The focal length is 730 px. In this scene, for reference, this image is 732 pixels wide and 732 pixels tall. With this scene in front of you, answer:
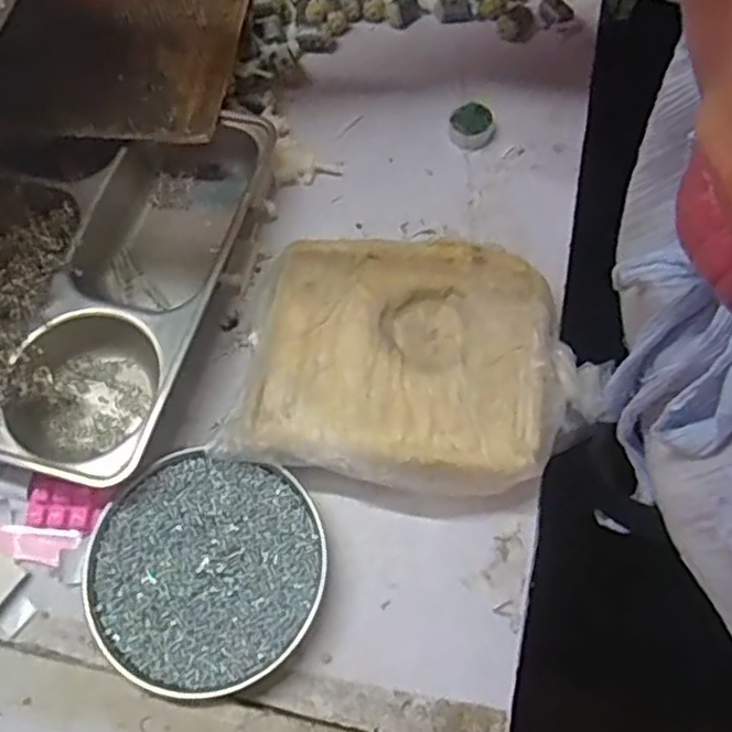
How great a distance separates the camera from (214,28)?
57.5 cm

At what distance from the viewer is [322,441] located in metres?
0.43

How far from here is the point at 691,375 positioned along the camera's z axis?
1.068 feet

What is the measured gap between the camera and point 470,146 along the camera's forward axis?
1.830 feet

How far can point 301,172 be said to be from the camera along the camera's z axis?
1.823 feet

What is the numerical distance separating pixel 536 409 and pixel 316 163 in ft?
0.85

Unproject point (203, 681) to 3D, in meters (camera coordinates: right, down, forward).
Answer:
(-0.087, 0.170, 0.393)

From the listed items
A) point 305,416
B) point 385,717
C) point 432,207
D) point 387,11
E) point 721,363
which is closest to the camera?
point 721,363

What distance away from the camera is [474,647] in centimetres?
41.3

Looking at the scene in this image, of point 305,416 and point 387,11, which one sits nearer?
point 305,416

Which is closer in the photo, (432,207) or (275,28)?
(432,207)

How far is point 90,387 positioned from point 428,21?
40.5 centimetres

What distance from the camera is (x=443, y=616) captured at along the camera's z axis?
0.42 m

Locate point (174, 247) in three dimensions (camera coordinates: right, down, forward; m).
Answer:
(-0.139, -0.086, 0.534)

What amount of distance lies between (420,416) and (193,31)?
1.194ft

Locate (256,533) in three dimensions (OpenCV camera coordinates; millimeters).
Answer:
(-65, 99, 433)

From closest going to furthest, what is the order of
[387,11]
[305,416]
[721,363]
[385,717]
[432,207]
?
[721,363]
[385,717]
[305,416]
[432,207]
[387,11]

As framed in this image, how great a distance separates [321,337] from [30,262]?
20.0 centimetres

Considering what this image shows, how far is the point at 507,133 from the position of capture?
1.837ft

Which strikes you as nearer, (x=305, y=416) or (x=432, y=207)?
(x=305, y=416)

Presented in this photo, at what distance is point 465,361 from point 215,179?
243 millimetres

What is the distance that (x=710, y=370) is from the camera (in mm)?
306

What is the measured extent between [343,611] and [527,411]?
0.521 ft
